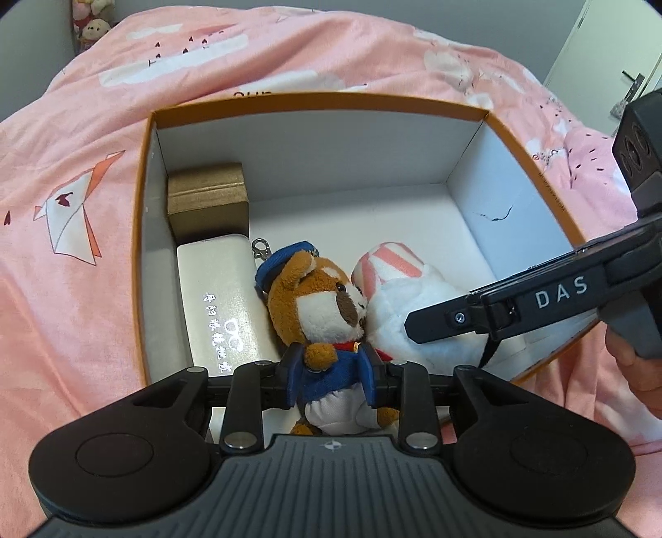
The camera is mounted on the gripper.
Depth-wise, the orange box @ [140, 231] or the pink duvet @ [289, 53]: which comes first?
Answer:
The orange box.
Please verify whether the lens is less than 15 inches from pixel [401, 277].
Answer:
Yes.
The orange box @ [140, 231] is how far from the pink duvet @ [289, 53] in inches?
Answer:
Around 14 inches.
What's the camera depth reading for pixel [478, 318] in inches?
Answer:
Around 5 inches.
What's the z-distance of pixel [274, 186] from the camera in inches?
Answer:
Around 10 inches.
Compare the depth of pixel [189, 50] and pixel [296, 248]; which is closer to the camera?
Answer:
Pixel [296, 248].
